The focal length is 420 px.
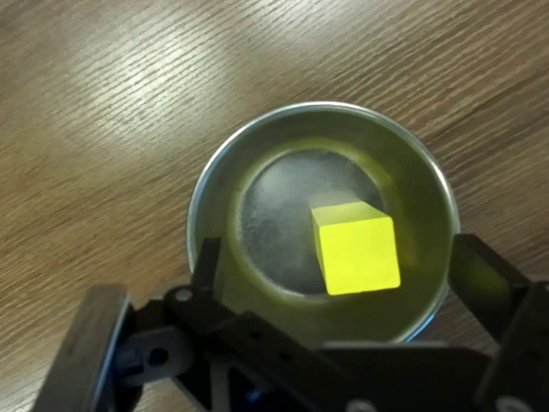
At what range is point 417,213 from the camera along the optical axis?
0.696ft

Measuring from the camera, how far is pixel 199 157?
0.232m

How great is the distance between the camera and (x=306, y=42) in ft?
0.732

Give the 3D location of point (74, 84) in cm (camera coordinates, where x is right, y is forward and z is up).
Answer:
(-11.0, 23.0, 6.7)

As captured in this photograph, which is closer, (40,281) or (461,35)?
(461,35)

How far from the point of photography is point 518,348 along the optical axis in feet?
0.292

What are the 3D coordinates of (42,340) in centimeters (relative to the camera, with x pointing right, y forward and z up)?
(-13.8, 24.7, -8.0)

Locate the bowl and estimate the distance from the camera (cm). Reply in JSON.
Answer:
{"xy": [291, 189], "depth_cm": 23.0}

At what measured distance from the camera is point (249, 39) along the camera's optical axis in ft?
0.735

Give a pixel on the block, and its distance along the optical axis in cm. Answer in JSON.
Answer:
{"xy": [362, 258], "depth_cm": 17.4}

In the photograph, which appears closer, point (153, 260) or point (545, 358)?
point (545, 358)

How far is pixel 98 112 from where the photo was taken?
0.758 ft

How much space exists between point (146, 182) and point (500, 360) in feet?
0.641

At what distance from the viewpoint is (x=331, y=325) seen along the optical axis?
22.5 cm

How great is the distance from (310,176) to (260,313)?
0.079m

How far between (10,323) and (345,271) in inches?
8.04

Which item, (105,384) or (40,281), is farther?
(40,281)

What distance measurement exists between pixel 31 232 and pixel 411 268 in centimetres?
21.3

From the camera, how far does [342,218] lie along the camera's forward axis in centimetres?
18.3
